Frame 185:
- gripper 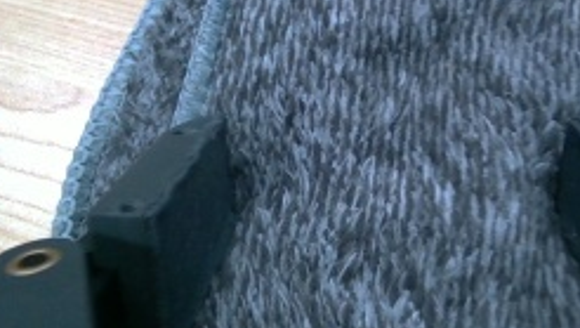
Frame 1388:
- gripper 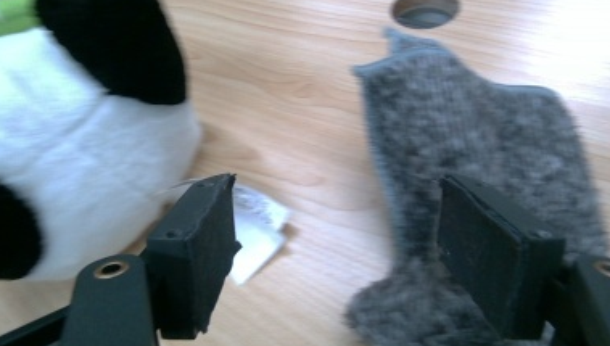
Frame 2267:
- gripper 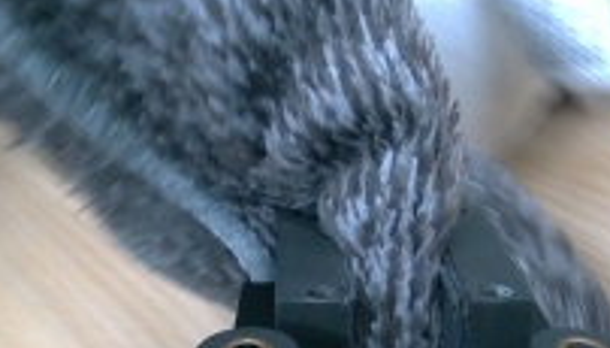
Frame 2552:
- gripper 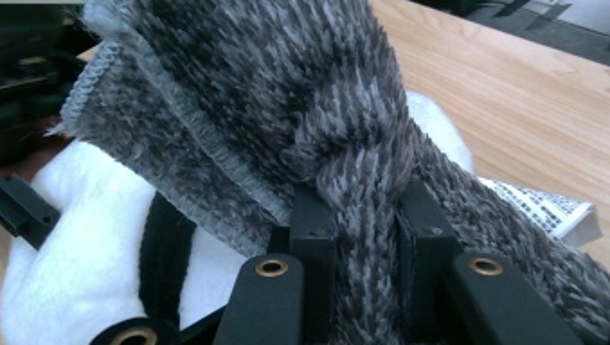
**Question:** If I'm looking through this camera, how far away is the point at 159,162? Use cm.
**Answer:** 9.9 cm

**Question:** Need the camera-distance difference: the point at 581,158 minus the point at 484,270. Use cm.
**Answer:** 17.4 cm

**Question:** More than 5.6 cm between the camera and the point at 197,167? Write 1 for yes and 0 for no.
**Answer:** 1

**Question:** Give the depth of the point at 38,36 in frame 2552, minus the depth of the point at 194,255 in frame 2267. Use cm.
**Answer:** 9.9 cm

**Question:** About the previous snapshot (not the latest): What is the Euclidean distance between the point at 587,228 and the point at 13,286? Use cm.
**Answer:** 22.0 cm

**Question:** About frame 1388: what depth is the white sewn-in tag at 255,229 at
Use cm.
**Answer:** 19.3 cm

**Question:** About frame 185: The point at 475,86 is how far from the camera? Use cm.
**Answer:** 9.0 cm

